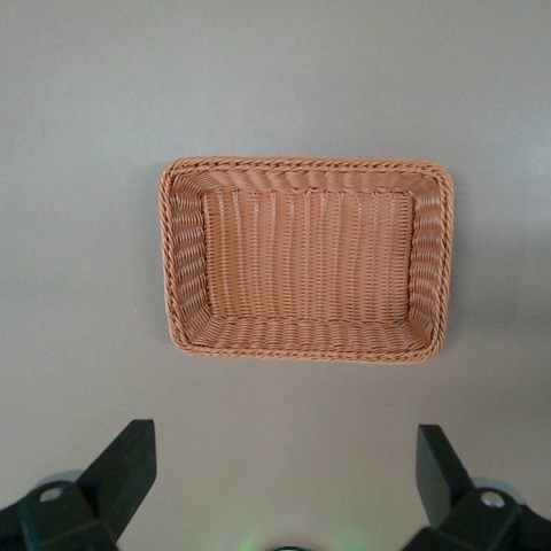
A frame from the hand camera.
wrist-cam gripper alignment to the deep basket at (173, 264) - left: 16cm; up: 5cm
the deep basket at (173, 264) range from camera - 55cm
